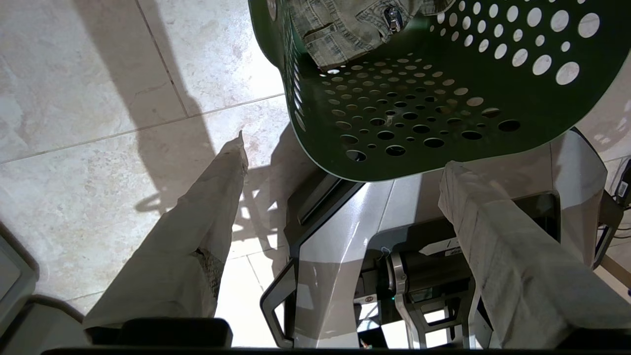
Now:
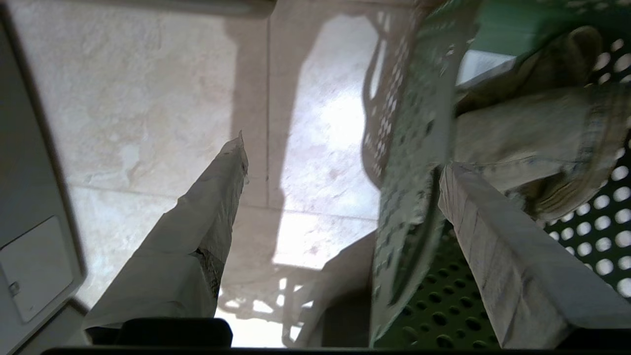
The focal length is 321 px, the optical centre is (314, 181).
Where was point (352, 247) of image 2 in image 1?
[289, 129]
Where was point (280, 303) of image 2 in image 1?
[246, 216]
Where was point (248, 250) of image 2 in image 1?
[189, 172]
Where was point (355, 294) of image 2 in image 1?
[312, 177]
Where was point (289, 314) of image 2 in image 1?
[259, 223]
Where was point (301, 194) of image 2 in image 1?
[215, 87]
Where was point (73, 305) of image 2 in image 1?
[40, 302]
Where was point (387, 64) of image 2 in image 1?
out of view
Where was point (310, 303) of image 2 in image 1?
[275, 205]
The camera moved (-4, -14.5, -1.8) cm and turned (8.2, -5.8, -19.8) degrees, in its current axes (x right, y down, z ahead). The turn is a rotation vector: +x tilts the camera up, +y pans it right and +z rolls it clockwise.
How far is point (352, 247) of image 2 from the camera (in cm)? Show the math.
Match in image 1: (289, 129)
Lens distortion: small
Without the rotation = (289, 129) rotated by (-8.2, 5.8, 19.8) degrees = (332, 175)
Parallax in y = 175 - 247 = -72 px
Pixels from centre = 175 - 181 = -6 px
Depth = (focal length × move down - pixels from centre × move ahead) / parallax = (321 × (-14.5) - (-6) × (-1.8)) / (-72) = (-4654.5 - 10.8) / (-72) = -4665.3 / (-72) = 64.8 cm
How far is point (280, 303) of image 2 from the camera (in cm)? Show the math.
Match in image 1: (246, 216)
Lens distortion: small
Without the rotation = (246, 216) rotated by (-8.2, 5.8, 19.8) degrees = (262, 242)
Parallax in y = 242 - 303 = -61 px
Pixels from centre = 242 - 181 = 61 px
Depth = (focal length × move down - pixels from centre × move ahead) / parallax = (321 × (-14.5) - 61 × (-1.8)) / (-61) = (-4654.5 - (-109.8)) / (-61) = -4544.7 / (-61) = 74.5 cm
